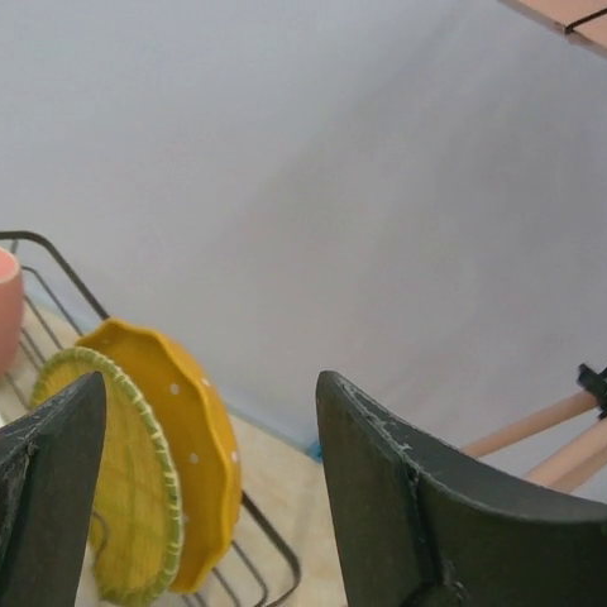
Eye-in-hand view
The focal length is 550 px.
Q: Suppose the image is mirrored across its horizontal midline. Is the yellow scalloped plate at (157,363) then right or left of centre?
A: left
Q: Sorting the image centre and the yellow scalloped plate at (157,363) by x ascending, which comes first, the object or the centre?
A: the object
